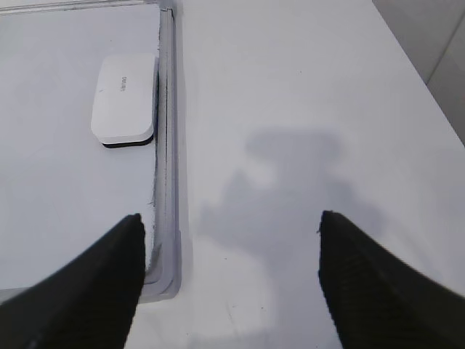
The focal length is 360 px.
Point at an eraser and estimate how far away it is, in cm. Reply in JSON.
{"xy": [125, 100], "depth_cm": 37.6}
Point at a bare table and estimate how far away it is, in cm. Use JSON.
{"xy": [306, 110], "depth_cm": 42.1}
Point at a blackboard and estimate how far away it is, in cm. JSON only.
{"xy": [166, 280], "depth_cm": 28.9}
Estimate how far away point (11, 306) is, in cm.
7.0
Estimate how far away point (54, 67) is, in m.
0.470
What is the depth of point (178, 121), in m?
0.415
